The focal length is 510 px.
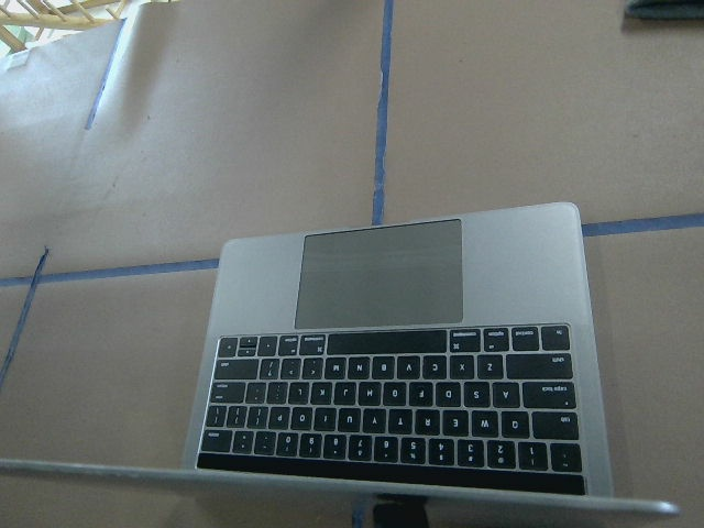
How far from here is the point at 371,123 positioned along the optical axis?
19.02 inches

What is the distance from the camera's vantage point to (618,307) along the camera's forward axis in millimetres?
340

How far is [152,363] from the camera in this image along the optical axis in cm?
46.0

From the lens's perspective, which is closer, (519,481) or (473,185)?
(519,481)

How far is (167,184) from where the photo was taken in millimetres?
552

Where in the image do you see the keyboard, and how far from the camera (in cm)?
[385,363], 37.3 cm

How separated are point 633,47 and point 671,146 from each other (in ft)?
0.334

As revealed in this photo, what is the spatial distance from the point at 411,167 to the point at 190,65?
0.347 metres

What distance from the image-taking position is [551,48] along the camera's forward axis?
0.444 meters

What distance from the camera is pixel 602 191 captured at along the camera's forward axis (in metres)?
0.376

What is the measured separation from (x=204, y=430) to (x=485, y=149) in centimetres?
32.5

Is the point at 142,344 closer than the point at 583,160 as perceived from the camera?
No

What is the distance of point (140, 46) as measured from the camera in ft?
2.242

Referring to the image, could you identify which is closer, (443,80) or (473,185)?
(473,185)

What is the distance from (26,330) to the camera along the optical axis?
537 millimetres

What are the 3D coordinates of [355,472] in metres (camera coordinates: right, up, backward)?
(0.002, -0.144, -0.349)

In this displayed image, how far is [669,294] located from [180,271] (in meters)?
0.408

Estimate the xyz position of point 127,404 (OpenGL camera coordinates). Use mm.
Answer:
(-201, -126, -452)
